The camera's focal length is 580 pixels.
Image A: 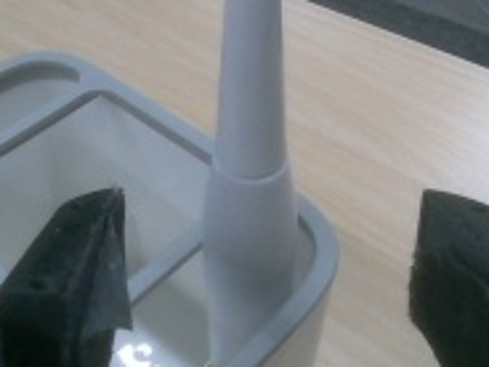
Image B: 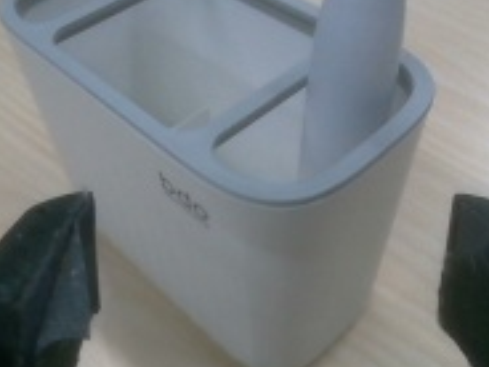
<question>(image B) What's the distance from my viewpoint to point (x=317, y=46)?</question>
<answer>15.2 cm</answer>
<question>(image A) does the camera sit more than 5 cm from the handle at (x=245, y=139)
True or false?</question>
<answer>True</answer>
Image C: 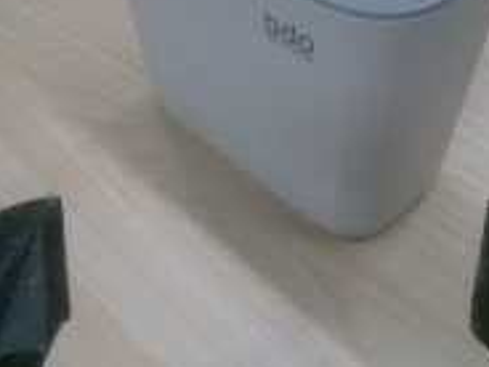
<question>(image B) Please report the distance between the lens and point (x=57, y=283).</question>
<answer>7.9 cm</answer>
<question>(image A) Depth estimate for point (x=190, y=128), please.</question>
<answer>18.4 cm</answer>
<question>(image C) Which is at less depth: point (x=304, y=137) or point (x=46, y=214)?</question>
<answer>Point (x=46, y=214)</answer>
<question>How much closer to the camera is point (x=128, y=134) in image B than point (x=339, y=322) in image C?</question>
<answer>5.5 cm</answer>
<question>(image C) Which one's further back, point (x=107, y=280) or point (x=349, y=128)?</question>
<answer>Point (x=107, y=280)</answer>
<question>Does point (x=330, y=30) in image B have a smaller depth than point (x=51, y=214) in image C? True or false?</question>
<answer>False</answer>
